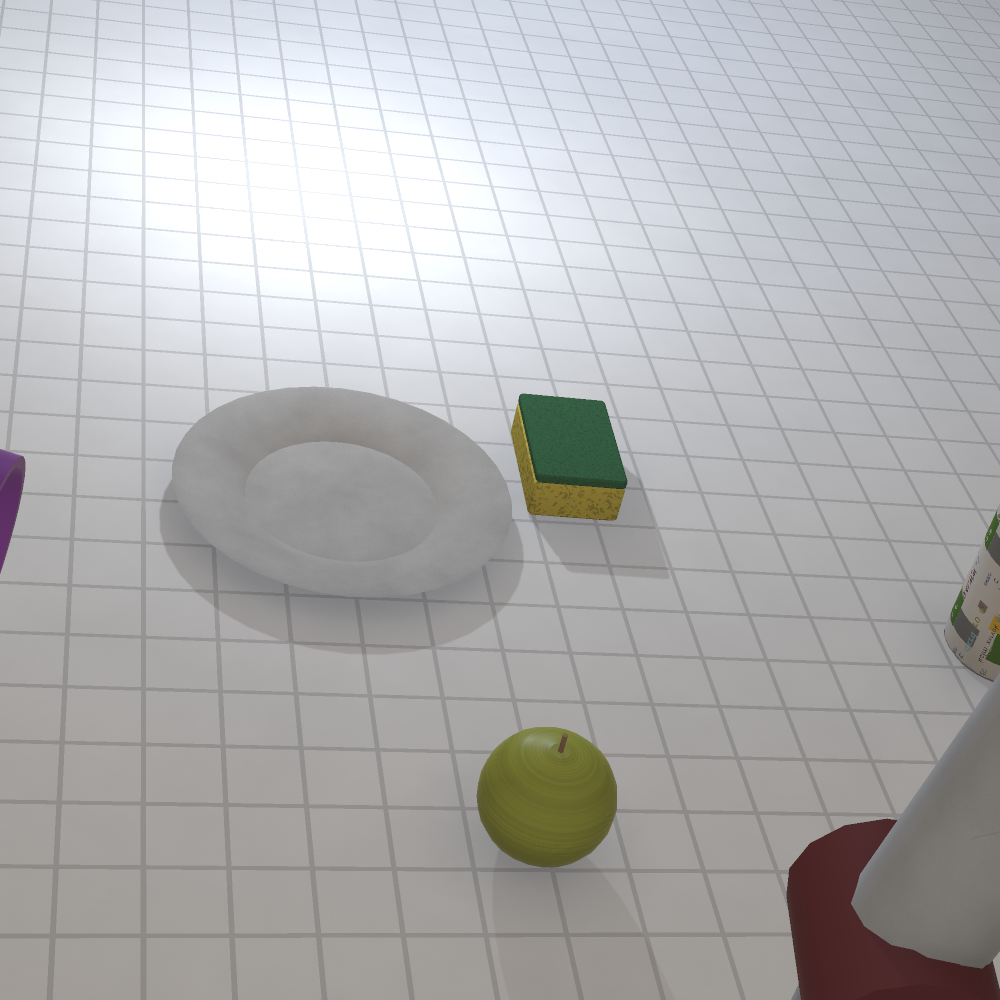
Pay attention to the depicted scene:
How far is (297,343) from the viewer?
1.172 m

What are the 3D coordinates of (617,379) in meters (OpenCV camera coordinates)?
(0.080, -0.082, 1.212)

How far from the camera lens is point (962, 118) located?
5.577ft

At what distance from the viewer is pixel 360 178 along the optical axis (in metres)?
1.371

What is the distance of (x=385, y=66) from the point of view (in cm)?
154.2

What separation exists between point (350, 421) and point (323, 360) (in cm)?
8.2

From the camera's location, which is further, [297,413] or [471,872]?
[297,413]

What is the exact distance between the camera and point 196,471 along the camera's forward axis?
102.3cm

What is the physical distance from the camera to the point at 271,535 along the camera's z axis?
1.004 metres

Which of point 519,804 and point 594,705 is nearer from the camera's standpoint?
point 519,804

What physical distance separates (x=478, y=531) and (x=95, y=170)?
0.468 metres

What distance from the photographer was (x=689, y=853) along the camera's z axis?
2.883ft

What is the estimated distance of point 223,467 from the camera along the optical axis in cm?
103.6

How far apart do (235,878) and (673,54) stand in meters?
1.094

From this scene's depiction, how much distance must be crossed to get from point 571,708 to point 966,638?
246 mm

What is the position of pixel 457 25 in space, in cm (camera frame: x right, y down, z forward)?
(-3.9, -43.5, 164.4)

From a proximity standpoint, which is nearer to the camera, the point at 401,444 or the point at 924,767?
the point at 924,767
